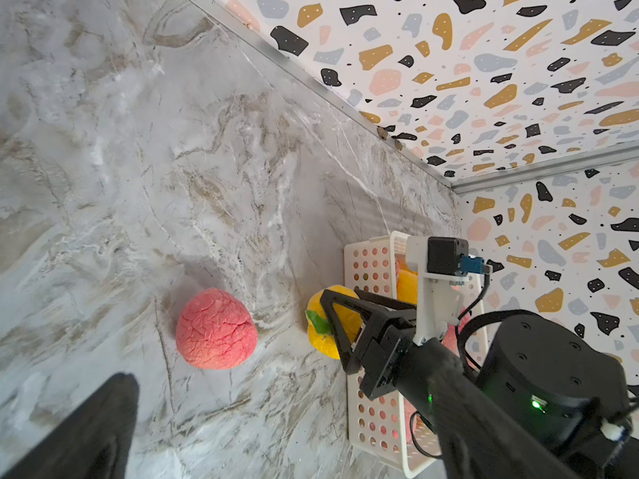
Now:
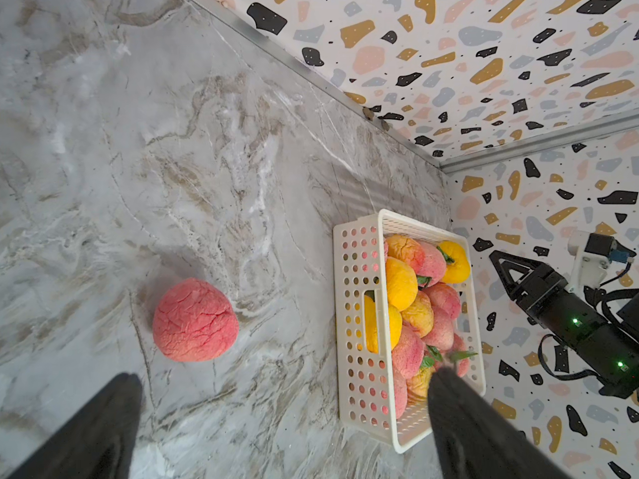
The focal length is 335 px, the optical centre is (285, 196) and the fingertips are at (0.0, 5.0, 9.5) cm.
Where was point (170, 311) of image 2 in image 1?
[194, 319]
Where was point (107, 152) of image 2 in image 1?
[140, 165]
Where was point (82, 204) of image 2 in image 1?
[116, 214]
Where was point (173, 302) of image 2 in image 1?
[197, 311]
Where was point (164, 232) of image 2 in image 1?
[189, 242]
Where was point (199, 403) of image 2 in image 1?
[215, 410]
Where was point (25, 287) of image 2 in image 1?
[62, 289]
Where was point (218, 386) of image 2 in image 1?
[234, 395]
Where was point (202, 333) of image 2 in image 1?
[224, 342]
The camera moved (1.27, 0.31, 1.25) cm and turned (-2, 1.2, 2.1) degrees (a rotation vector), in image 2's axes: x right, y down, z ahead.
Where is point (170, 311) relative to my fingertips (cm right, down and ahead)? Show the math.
Same point in image 1: (194, 319)
Lens distortion: small
Corrected for the turn = (194, 319) rotated by (2, -1.2, -2.1) degrees = (192, 310)
Shift in x = 192 - 170 = 22 px
Pixels from centre = 192 - 285 = -93 px
Depth = (focal length * move right - pixels from centre * move ahead) / shift = (335 * 1.27 - (-93) * 1.25) / 22 = (425.45 - (-116.25)) / 22 = 541.7 / 22 = 24.6 cm
Right of the camera: about -8.4 cm
Down from the camera: about 7.9 cm
From the fingertips = (right, down, depth) - fingertips = (-8.4, 7.9, 24.6) - (0.0, 5.0, 9.5) = (-8.4, 2.9, 15.1) cm
Would the fingertips close on that exact spot? no
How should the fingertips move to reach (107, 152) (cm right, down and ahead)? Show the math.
Same point in image 1: (140, 165)
Lens distortion: small
Corrected for the turn = (140, 165) rotated by (2, -1.2, -2.1) degrees = (130, 158)
Shift in x = 130 - 107 = 23 px
Pixels from centre = 130 - 285 = -155 px
Depth = (focal length * move right - pixels from centre * move ahead) / shift = (335 * 1.27 - (-155) * 1.25) / 23 = (425.45 - (-193.75)) / 23 = 619.2 / 23 = 26.9 cm
Right of the camera: about -14.3 cm
Down from the camera: about -3.3 cm
From the fingertips = (right, down, depth) - fingertips = (-14.3, -3.3, 26.9) - (0.0, 5.0, 9.5) = (-14.3, -8.3, 17.4) cm
Would the fingertips close on that exact spot? no
